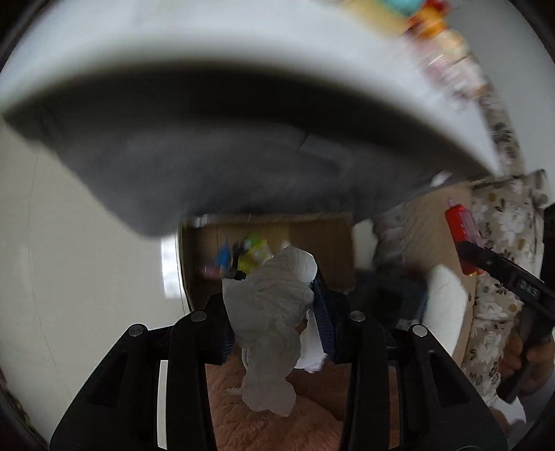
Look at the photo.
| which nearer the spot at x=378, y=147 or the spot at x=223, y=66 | spot at x=223, y=66 |
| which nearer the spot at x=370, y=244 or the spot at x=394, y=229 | spot at x=394, y=229 |
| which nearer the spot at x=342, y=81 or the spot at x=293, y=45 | spot at x=293, y=45 |
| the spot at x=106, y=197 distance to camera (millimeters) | 245 |
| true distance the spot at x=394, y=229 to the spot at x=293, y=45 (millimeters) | 963 |
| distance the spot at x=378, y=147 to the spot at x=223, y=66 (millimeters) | 175 |
